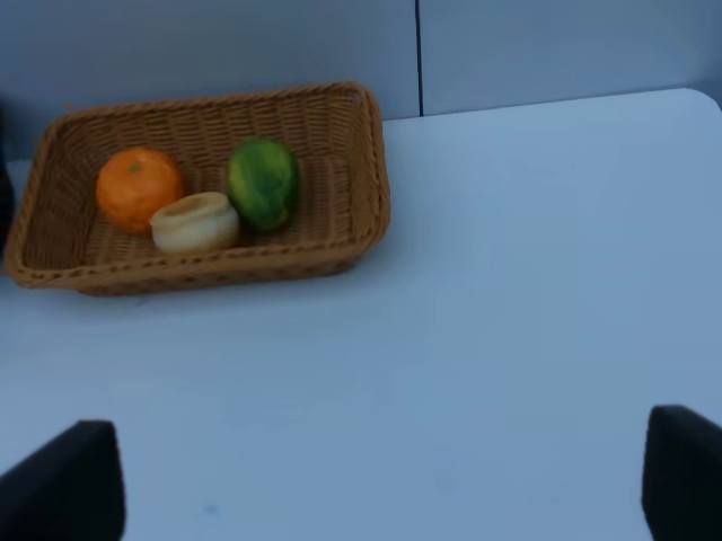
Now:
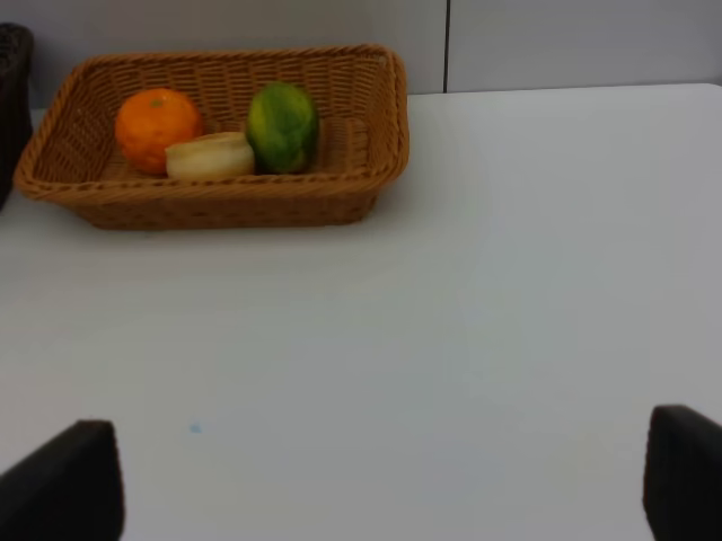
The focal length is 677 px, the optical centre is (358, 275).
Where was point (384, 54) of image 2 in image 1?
[357, 92]
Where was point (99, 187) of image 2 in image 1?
[90, 272]
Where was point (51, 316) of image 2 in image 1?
[57, 397]
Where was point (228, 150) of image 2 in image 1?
[212, 219]
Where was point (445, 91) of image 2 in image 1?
[421, 114]
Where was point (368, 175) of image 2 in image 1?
[353, 240]
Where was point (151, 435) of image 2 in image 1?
[168, 521]
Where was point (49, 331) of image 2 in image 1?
[57, 415]
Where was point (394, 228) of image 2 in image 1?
[381, 276]
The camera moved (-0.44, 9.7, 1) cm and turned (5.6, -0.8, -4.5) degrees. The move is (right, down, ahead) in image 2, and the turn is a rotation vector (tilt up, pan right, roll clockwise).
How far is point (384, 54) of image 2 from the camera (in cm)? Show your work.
Match in image 1: (357, 92)
Lens distortion: small
Corrected for the turn = (357, 92) rotated by (-5.6, 0.8, 4.5) degrees = (378, 162)
Parallax in y = 162 - 54 = 108 px
Pixels from centre = 162 - 275 = -113 px
Depth = (focal length × move down - pixels from centre × move ahead) / parallax = (677 × 9.7 - (-113) × 1) / 108 = (6566.9 - (-113)) / 108 = 6679.9 / 108 = 61.9 cm
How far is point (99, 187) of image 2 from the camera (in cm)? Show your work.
Match in image 1: (90, 272)
Lens distortion: small
Corrected for the turn = (90, 272) rotated by (-5.6, 0.8, 4.5) degrees = (99, 317)
Parallax in y = 317 - 187 = 130 px
Pixels from centre = 317 - 275 = 42 px
Depth = (focal length × move down - pixels from centre × move ahead) / parallax = (677 × 9.7 - 42 × 1) / 130 = (6566.9 - 42) / 130 = 6524.9 / 130 = 50.2 cm
